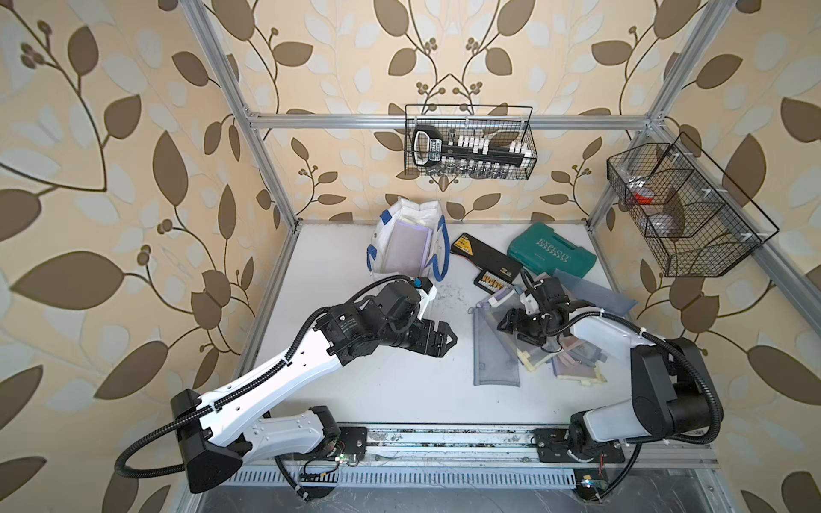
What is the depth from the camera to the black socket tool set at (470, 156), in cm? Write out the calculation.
Opposite edges: (465, 174), (474, 137)
Actual size ≈ 10.5 cm
Size in the image = √((474 - 465)² + (174 - 137)²) = 38 px
Focal length ≈ 310 px
Depth = focal length · actual size / size in the image = 310 · 10.5 / 38 = 85.7 cm
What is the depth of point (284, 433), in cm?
55.5
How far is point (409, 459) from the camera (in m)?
0.739
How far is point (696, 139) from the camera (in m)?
0.785
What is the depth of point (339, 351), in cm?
45.6
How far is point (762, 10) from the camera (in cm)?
65.1
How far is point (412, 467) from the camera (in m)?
0.729
